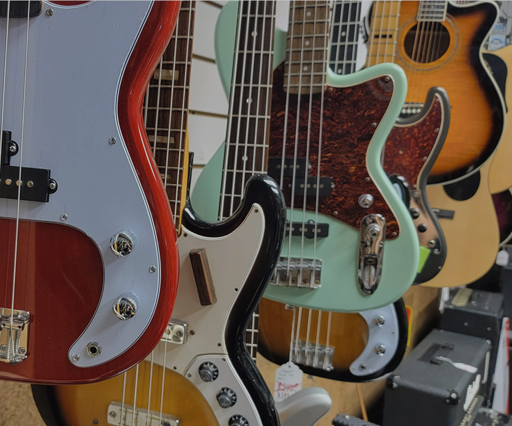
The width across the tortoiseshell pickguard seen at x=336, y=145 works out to 0.21 m.
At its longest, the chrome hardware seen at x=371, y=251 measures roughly 0.13 m.
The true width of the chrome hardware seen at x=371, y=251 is 0.04 m.
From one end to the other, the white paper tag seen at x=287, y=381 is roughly 0.07 m.
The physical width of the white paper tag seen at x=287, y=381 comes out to 0.05 m.
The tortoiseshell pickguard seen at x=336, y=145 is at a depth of 1.15 m.
